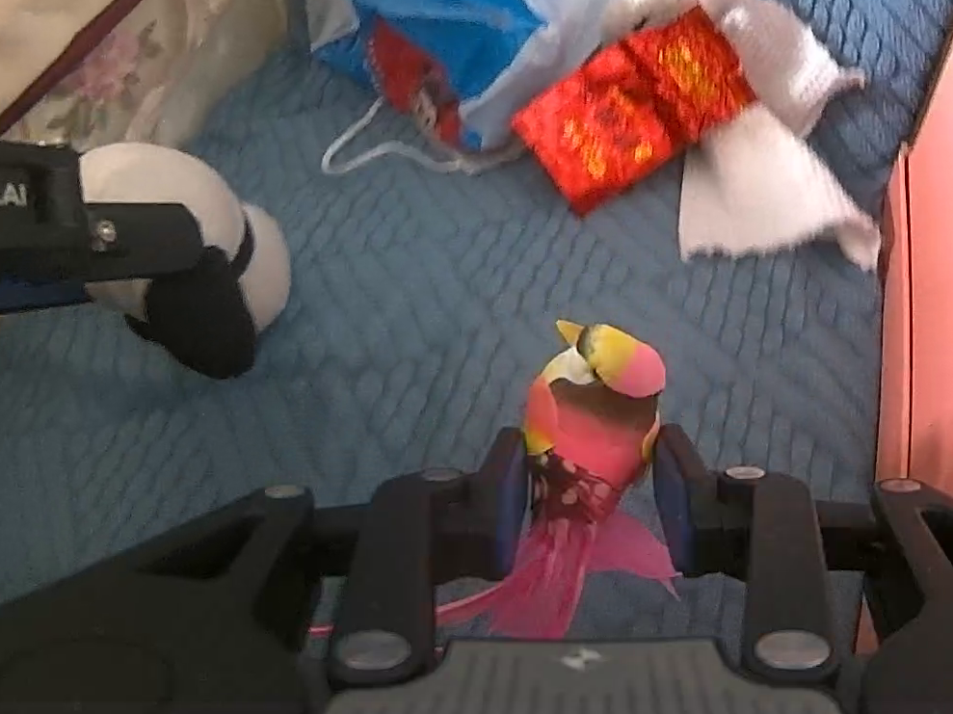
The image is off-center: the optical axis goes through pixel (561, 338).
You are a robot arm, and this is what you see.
- In inches, what is the displacement from the camera's optical center to the red foil packet? Use the axes x right, y down, z forward.
= [0.9, -2.8, 11.7]
